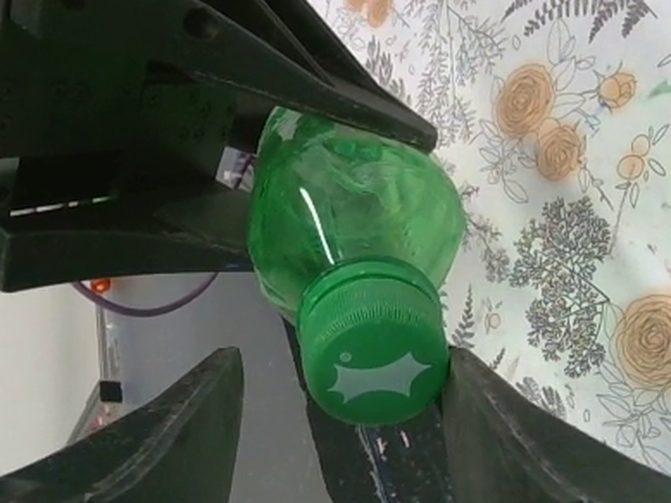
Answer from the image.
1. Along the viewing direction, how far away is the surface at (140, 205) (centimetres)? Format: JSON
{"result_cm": 22.7}
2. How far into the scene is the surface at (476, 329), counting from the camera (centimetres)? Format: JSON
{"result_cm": 36.0}
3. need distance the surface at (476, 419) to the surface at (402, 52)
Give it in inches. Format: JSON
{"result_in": 15.2}
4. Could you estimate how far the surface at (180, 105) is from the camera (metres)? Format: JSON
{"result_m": 0.234}
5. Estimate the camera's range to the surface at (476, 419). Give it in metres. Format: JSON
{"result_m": 0.108}
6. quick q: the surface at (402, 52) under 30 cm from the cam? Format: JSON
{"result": false}
